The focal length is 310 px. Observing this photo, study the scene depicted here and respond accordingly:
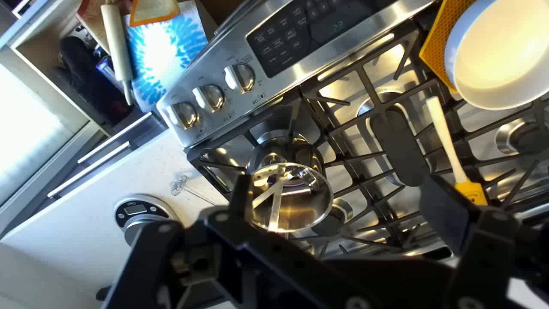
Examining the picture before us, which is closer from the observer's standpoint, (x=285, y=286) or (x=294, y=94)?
(x=285, y=286)

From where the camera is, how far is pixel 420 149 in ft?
2.088

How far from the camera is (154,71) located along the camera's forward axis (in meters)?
1.218

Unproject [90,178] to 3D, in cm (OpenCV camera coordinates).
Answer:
(-46.3, 5.6, 78.4)

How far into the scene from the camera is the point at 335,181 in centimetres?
71.0

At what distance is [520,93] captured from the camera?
1.594 feet

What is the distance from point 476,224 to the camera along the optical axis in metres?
0.120

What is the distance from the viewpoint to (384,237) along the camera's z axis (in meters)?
0.811

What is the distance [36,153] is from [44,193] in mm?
272

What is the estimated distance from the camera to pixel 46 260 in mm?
913

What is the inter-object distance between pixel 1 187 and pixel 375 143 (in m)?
1.268

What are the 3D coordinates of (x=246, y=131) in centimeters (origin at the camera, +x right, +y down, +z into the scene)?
(-5.9, -4.8, 62.6)

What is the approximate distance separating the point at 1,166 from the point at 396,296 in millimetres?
1456

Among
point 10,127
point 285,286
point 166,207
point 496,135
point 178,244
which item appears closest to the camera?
point 285,286

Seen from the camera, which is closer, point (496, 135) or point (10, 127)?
point (496, 135)

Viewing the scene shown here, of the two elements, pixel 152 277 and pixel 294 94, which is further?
pixel 294 94

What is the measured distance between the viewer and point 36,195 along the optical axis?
112.0 cm

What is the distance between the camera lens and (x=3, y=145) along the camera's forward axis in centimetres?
115.2

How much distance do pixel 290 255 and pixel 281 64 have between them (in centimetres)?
49.7

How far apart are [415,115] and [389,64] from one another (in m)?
0.131

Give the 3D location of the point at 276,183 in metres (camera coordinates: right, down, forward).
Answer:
(0.000, 0.054, 0.616)

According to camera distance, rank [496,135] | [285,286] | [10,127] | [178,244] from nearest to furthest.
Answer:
[285,286] < [178,244] < [496,135] < [10,127]

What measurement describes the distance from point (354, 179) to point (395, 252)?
0.854 ft
